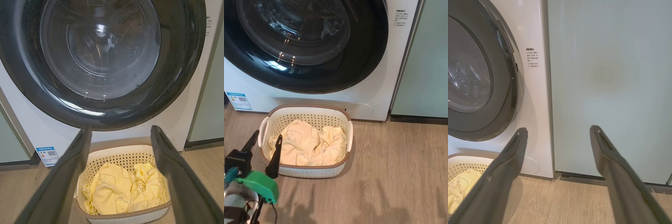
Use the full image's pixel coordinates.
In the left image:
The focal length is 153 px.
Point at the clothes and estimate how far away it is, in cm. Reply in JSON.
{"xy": [122, 190], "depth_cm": 47.3}
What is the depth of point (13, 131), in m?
0.512
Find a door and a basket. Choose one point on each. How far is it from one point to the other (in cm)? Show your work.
Door: pixel (17, 78), depth ~ 36.6 cm
Basket: pixel (125, 214), depth ~ 36.6 cm
Offset in the image plane ~ 42.5 cm
Depth offset = 36.6 - 36.6 = 0.0 cm
Straight-line distance = sqrt(offset in the image plane**2 + depth offset**2) = sqrt(42.5**2 + 0.0**2) = 42.5 cm
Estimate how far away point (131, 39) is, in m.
0.383
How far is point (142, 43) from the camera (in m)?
0.387
